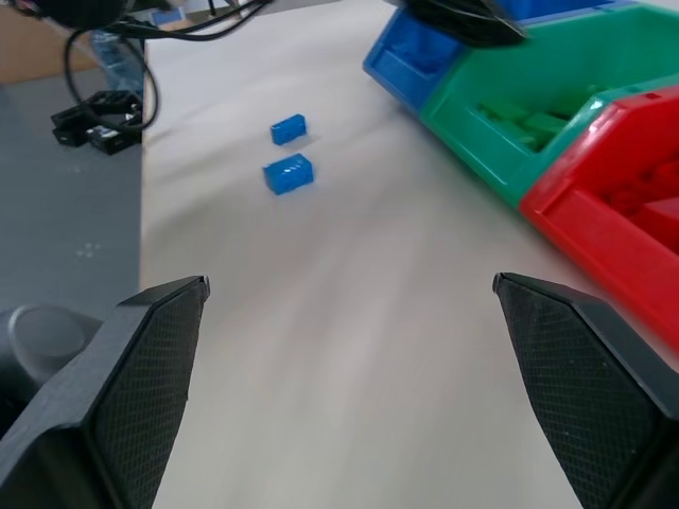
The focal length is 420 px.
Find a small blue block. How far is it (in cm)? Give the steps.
Location: (289, 174)
Edges: (266, 182), (312, 165)
Span in pixels = √((312 - 266)² + (182 - 165)²) = 49 px
Real span ≈ 3.5 cm
Depth = focal length × real span / span in pixels = 420 × 3.5 / 49 = 30.0 cm
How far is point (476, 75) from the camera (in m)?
0.290
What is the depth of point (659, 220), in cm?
18.7
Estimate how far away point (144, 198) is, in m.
0.314
